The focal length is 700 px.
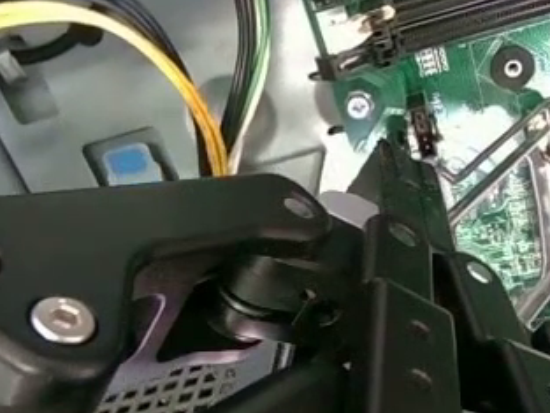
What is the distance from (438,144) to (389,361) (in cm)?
12.3

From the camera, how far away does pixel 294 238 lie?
0.352 feet

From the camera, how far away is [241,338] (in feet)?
0.371

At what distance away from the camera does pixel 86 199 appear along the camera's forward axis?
0.095m

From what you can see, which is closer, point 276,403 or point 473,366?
point 276,403

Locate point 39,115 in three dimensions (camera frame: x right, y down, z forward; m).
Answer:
(-0.073, -0.028, 0.227)

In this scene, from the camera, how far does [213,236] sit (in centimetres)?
10.0

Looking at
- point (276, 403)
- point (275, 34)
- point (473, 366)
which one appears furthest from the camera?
point (275, 34)

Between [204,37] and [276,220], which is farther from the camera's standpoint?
[204,37]

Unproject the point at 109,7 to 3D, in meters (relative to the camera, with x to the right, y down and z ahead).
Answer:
(-0.034, -0.041, 0.151)

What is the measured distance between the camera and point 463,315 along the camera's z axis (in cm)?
11.1

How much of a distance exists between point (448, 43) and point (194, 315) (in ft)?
0.366

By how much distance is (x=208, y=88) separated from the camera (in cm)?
21.3

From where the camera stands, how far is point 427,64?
19.0 centimetres

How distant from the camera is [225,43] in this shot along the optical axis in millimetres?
206

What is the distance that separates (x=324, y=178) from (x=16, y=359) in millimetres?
152

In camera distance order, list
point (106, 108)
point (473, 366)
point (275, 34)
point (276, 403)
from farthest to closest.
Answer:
1. point (106, 108)
2. point (275, 34)
3. point (473, 366)
4. point (276, 403)

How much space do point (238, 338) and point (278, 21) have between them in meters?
0.113

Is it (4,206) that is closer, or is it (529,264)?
(4,206)

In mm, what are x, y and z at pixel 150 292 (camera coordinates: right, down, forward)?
(-17, 12, 97)

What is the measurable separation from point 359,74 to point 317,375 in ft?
0.404

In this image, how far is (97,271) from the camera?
8.4cm

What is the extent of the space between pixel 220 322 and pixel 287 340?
0.43 inches
